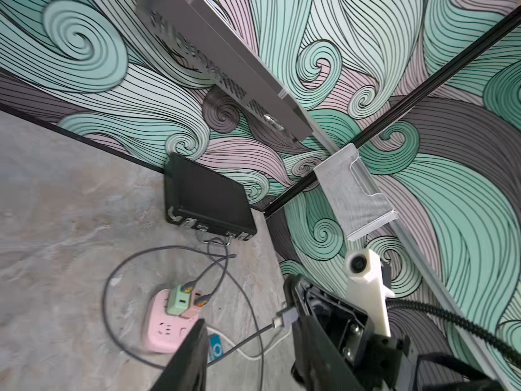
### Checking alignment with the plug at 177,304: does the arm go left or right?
left

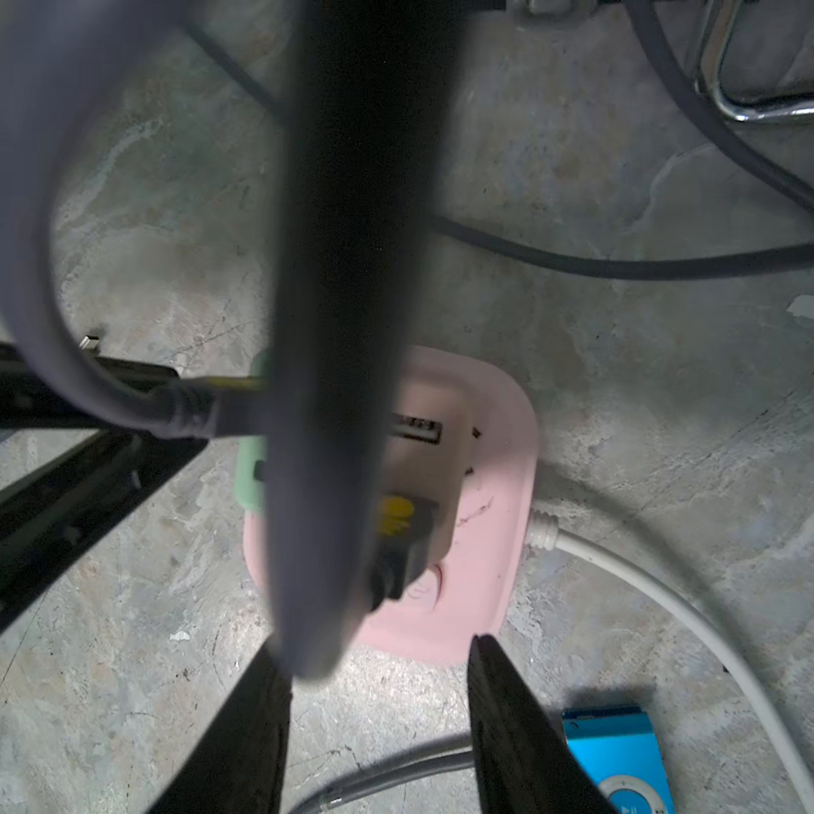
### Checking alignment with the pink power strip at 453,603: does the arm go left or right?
right

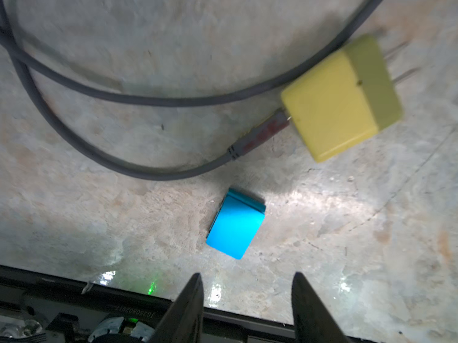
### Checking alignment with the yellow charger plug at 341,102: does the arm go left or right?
right

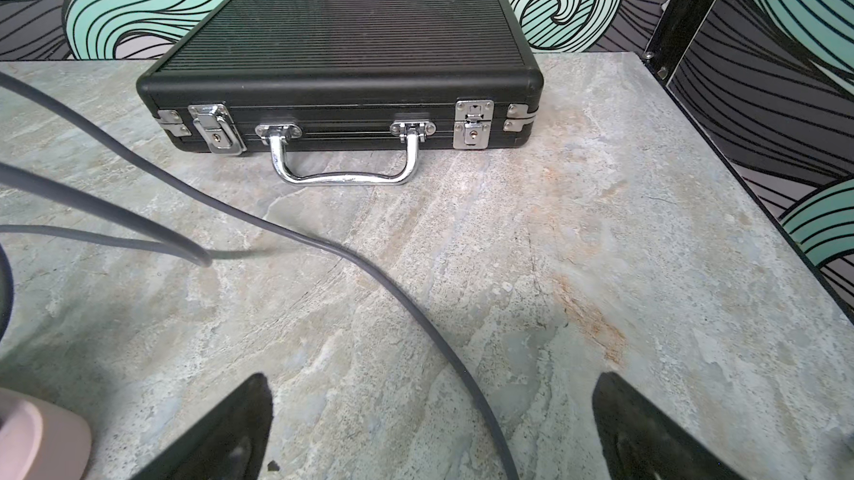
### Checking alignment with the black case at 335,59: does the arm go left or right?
left

